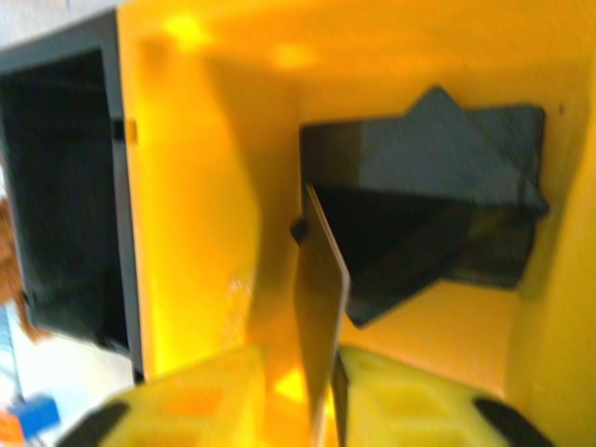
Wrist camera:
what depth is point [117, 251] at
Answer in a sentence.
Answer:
The range from the camera to point [117, 251] is 23.1 centimeters.
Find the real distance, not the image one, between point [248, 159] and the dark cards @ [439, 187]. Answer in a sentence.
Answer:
The real-world distance between point [248, 159] and the dark cards @ [439, 187] is approximately 6.9 centimeters.
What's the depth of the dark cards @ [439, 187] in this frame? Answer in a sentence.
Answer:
The dark cards @ [439, 187] appears at a camera distance of 12.3 centimeters.
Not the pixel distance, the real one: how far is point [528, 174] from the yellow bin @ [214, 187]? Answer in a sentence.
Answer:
Measured in 3D, the distance from point [528, 174] to the yellow bin @ [214, 187] is 9.9 centimeters.
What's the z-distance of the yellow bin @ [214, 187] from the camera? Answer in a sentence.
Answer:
The z-distance from the camera to the yellow bin @ [214, 187] is 12.8 centimeters.
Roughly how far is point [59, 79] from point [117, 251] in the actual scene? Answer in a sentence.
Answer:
From point [59, 79] to point [117, 251] it is 10.5 centimeters.
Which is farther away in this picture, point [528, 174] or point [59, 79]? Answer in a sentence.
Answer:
Between point [528, 174] and point [59, 79], the greater distance from the camera belongs to point [59, 79].
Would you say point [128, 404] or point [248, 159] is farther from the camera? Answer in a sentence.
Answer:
Comparing point [248, 159] and point [128, 404], the more distant object is point [248, 159].
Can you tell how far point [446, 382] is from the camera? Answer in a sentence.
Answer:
The estimated depth of point [446, 382] from the camera is 6.9 centimeters.
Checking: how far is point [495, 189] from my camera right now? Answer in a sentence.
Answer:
From the viewpoint of this photo, point [495, 189] is 11.3 centimeters away.
